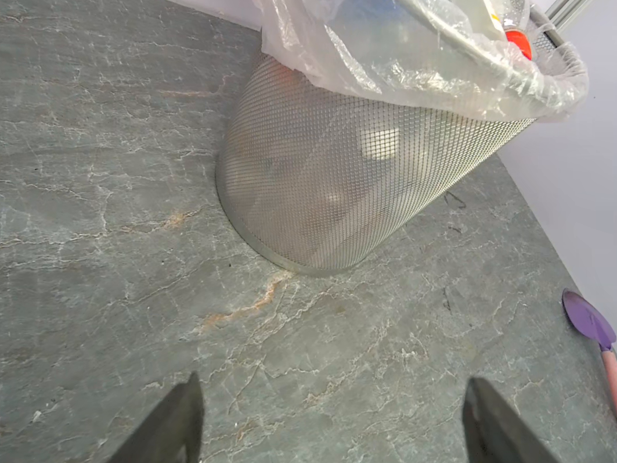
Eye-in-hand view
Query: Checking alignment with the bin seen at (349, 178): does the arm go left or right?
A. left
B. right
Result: B
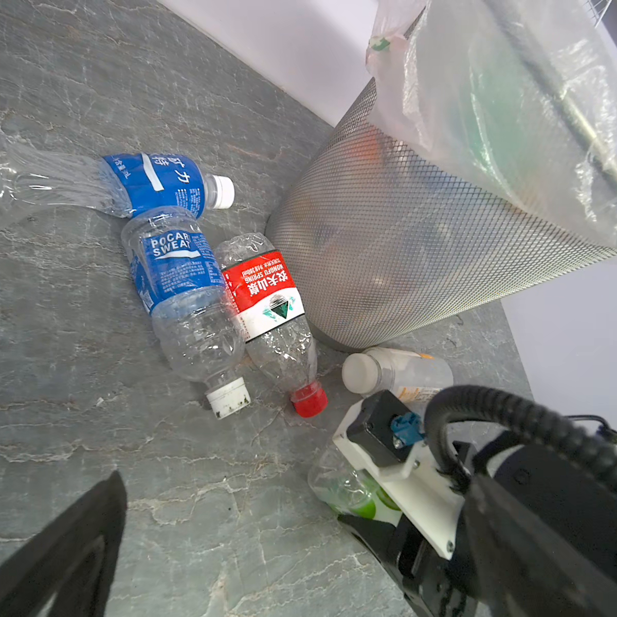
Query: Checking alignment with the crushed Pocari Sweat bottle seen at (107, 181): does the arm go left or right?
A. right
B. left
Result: B
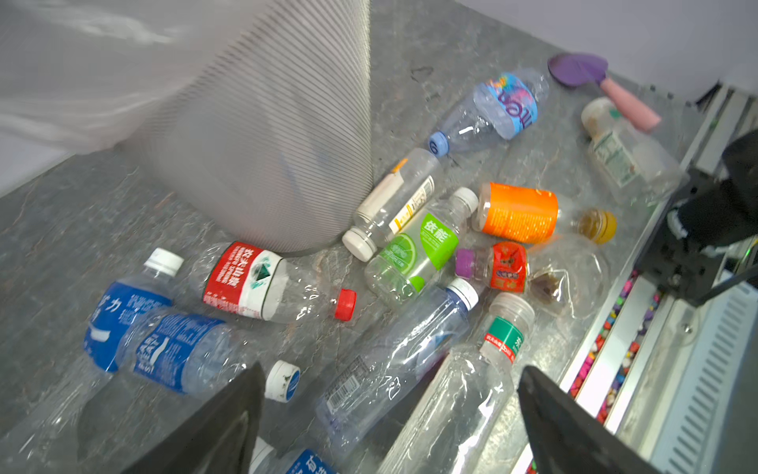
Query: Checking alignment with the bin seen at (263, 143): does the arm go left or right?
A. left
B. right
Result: A
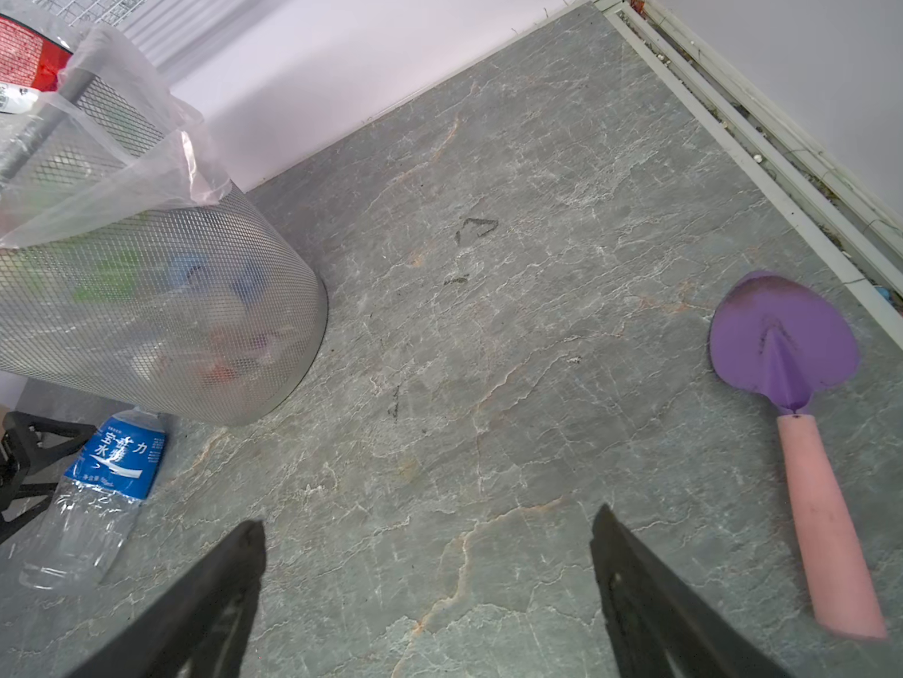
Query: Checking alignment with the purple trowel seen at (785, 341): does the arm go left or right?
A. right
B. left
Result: A
